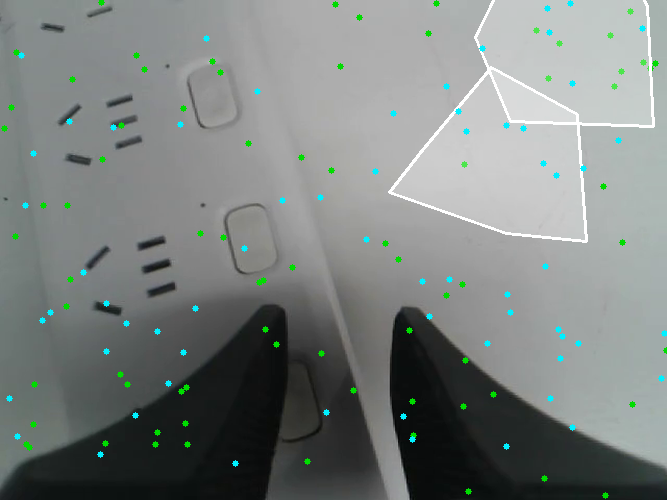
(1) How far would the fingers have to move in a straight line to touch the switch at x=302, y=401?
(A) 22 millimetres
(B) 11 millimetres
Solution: (B)
